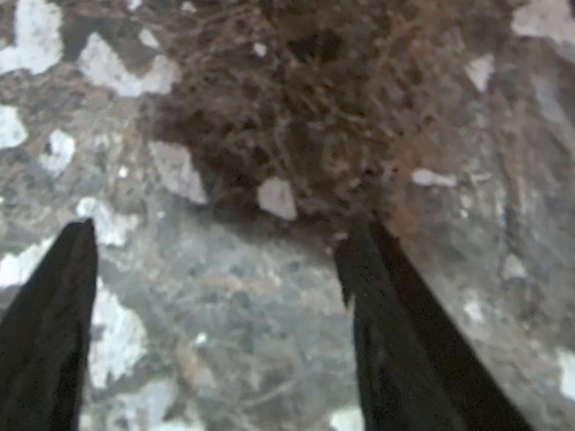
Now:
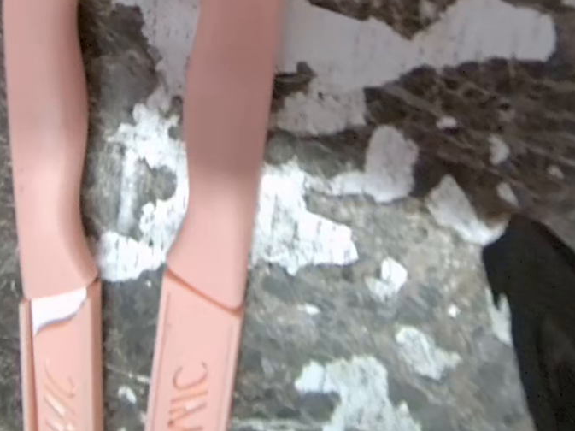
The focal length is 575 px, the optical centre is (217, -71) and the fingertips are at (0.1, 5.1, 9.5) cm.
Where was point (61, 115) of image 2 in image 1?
out of view
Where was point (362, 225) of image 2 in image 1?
[25, 101]
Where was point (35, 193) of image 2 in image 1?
out of view
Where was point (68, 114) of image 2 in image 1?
out of view
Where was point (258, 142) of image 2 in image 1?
out of view
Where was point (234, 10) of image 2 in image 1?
out of view
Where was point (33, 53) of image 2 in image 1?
out of view
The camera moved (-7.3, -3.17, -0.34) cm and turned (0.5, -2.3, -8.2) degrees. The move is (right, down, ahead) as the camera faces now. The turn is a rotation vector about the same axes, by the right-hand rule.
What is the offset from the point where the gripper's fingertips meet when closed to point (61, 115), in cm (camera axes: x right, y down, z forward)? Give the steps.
Same point in image 1: out of view, so can't triangulate
Depth ≈ 13.2 cm
Right of the camera ≈ -3.6 cm
Down from the camera ≈ 4.0 cm
From the fingertips = (right, down, depth) - fingertips = (-3.6, 4.0, 13.2) - (0.1, 5.1, 9.5) = (-3.7, -1.1, 3.7) cm
Between the fingers? no
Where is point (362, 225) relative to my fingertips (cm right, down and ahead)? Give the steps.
Same point in image 1: (25, 101)
Lens distortion: small
Without the rotation = (25, 101) rotated by (-0.5, 2.3, 8.2) degrees = (27, 77)
Shift in x = 27 - 362 = -335 px
Pixels from centre = 27 - 217 = -190 px
Depth = (focal length × move right - pixels from centre × move ahead) / shift = (575 × (-7.3) - (-190) × (-0.34)) / (-335) = (-4197.5 - 64.6) / (-335) = -4262.1 / (-335) = 12.7 cm
Right of the camera ≈ 3.2 cm
Down from the camera ≈ 6.1 cm
From the fingertips = (right, down, depth) - fingertips = (3.2, 6.1, 12.7) - (0.1, 5.1, 9.5) = (3.1, 1.0, 3.2) cm
Between the fingers? no
